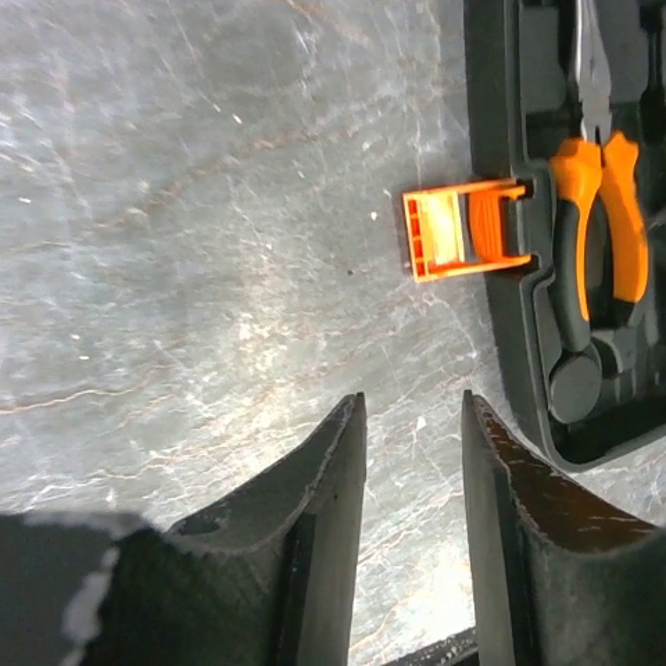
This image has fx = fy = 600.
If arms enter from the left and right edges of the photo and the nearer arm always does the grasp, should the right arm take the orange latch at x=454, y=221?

Yes

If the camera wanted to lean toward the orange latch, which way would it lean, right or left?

Right

